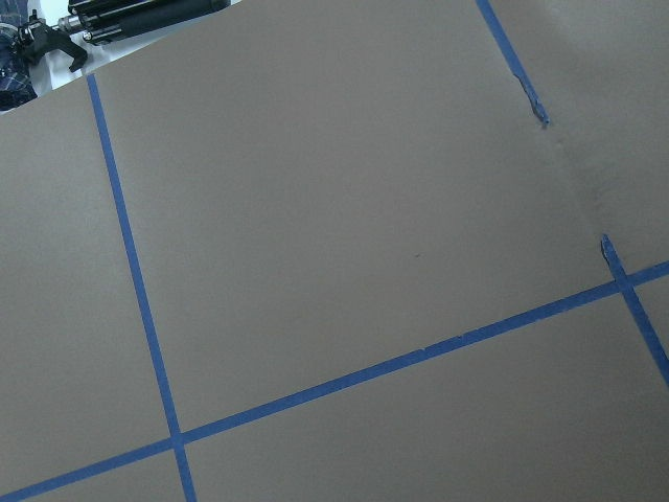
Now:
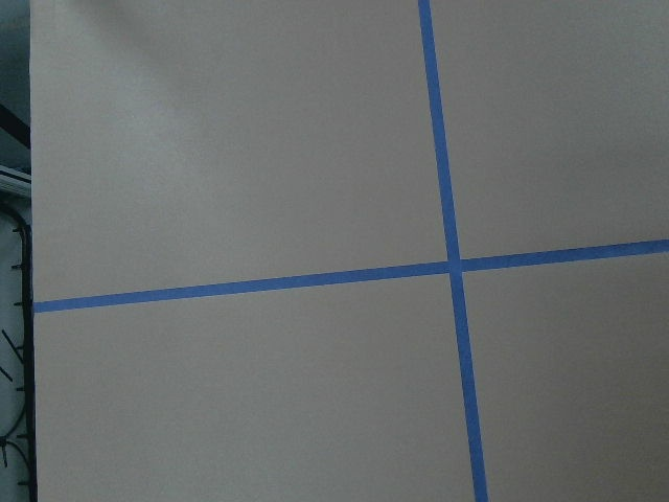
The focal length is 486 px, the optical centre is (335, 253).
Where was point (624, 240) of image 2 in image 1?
[312, 383]
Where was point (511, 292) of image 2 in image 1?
[230, 453]
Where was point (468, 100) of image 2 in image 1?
[169, 284]
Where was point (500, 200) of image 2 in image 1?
[207, 368]
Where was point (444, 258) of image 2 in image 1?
[167, 436]
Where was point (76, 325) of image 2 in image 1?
out of view
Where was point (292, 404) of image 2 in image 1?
out of view
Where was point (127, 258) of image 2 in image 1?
out of view
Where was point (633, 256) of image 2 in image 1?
[323, 396]
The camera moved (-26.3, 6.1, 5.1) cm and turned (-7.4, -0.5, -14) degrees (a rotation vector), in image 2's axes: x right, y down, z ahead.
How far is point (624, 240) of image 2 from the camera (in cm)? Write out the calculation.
In image 1: (312, 383)
Lens distortion: small
Corrected for the turn = (312, 383) rotated by (7.4, 0.5, 14) degrees = (294, 310)
Parallax in x = 294 - 624 = -330 px
Pixels from centre = 294 - 335 = -41 px
Depth = (focal length × move right - pixels from centre × move ahead) / parallax = (486 × (-26.3) - (-41) × 5.1) / (-330) = (-12781.8 - (-209.1)) / (-330) = -12572.7 / (-330) = 38.1 cm
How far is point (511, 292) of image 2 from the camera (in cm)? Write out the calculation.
In image 1: (230, 453)
Lens distortion: small
Corrected for the turn = (230, 453) rotated by (7.4, 0.5, 14) degrees = (202, 354)
Parallax in x = 202 - 511 = -309 px
Pixels from centre = 202 - 335 = -133 px
Depth = (focal length × move right - pixels from centre × move ahead) / parallax = (486 × (-26.3) - (-133) × 5.1) / (-309) = (-12781.8 - (-678.3)) / (-309) = -12103.5 / (-309) = 39.2 cm
